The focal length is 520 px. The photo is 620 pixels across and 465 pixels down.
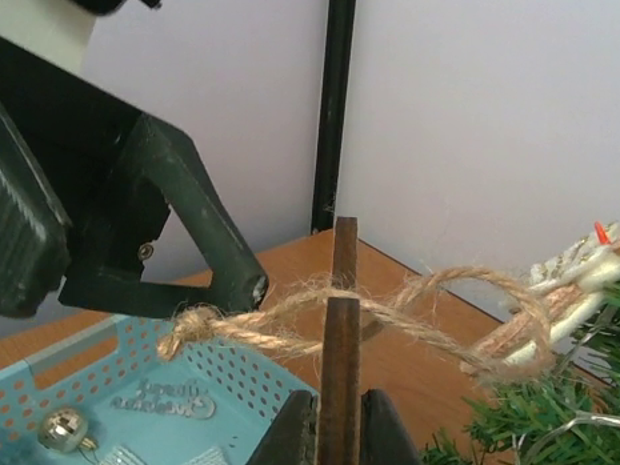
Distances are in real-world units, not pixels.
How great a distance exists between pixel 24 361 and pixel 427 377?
400 millimetres

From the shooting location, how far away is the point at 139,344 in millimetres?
526

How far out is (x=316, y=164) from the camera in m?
0.890

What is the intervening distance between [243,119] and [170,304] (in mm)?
650

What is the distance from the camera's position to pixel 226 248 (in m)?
0.134

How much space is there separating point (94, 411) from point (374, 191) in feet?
1.678

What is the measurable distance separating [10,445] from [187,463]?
0.149m

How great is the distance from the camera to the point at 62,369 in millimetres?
515

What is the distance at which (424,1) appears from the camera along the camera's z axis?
67.4 centimetres

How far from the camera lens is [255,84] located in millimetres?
747

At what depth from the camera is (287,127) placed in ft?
2.684

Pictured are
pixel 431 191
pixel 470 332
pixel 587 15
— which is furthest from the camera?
pixel 431 191

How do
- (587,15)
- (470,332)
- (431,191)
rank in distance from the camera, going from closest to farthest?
1. (587,15)
2. (470,332)
3. (431,191)

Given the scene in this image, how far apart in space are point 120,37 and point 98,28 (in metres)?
0.026

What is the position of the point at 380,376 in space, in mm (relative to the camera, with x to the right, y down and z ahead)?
(79, 160, 578)

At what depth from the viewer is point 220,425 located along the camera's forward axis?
1.635 ft

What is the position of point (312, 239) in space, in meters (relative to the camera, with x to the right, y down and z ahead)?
(0.005, 0.011, 0.846)

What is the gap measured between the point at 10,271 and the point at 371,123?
0.750m

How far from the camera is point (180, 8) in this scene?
632 millimetres

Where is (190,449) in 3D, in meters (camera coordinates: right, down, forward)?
(-0.108, 0.196, 0.472)

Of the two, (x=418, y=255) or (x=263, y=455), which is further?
(x=418, y=255)

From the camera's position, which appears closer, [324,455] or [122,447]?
[324,455]

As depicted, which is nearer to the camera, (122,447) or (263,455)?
(263,455)
